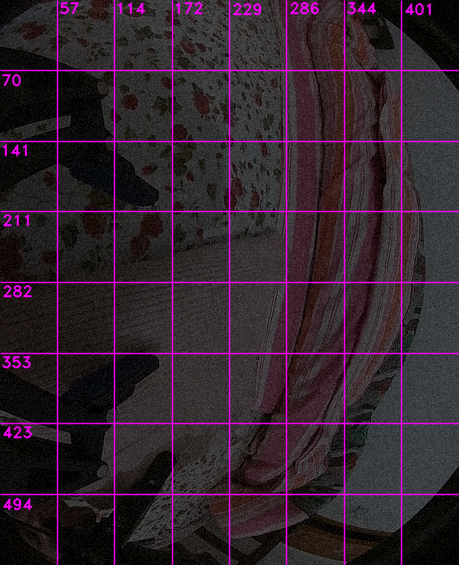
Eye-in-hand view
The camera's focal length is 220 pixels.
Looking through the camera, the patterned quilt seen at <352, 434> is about 39.2 centimetres away.
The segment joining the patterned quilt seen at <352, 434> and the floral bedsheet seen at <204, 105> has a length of 75.1 centimetres.
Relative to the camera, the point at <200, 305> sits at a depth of 15.0 centimetres.
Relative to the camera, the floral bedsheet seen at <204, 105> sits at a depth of 15.3 centimetres.
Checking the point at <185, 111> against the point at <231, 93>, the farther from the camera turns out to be the point at <231, 93>.
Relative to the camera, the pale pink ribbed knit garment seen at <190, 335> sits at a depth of 14.6 centimetres.
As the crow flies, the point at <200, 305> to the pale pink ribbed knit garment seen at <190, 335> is 2.2 centimetres.
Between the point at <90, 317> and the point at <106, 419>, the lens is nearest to the point at <106, 419>.
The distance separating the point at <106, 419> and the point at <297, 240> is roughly 32.3 centimetres.
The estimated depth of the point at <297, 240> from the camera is 31.3 centimetres.
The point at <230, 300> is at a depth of 17.5 centimetres.
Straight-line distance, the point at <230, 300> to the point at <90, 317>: 10.9 centimetres.
